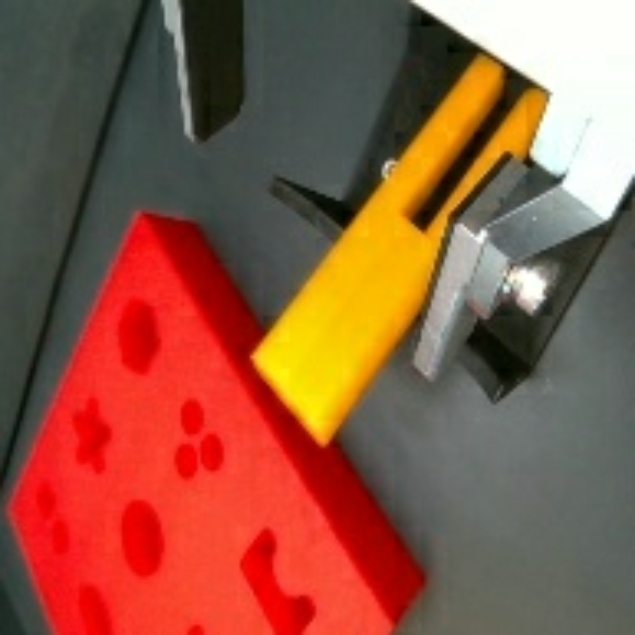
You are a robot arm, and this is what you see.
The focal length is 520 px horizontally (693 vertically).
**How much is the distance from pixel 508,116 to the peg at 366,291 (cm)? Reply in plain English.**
The peg at 366,291 lies at a distance from pixel 508,116 of about 9.1 centimeters.

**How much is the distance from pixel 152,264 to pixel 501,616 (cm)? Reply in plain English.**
Pixel 501,616 lies at a distance from pixel 152,264 of about 24.0 centimeters.

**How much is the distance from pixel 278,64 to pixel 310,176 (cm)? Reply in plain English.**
Pixel 310,176 lies at a distance from pixel 278,64 of about 6.1 centimeters.

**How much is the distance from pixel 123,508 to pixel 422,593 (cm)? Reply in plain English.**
Pixel 422,593 lies at a distance from pixel 123,508 of about 18.8 centimeters.

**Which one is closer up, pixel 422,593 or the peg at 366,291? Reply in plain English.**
Pixel 422,593 and the peg at 366,291 differ in depth, and the closer of them is the peg at 366,291.

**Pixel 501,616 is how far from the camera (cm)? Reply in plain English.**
The range from the camera to pixel 501,616 is 26.0 centimeters.

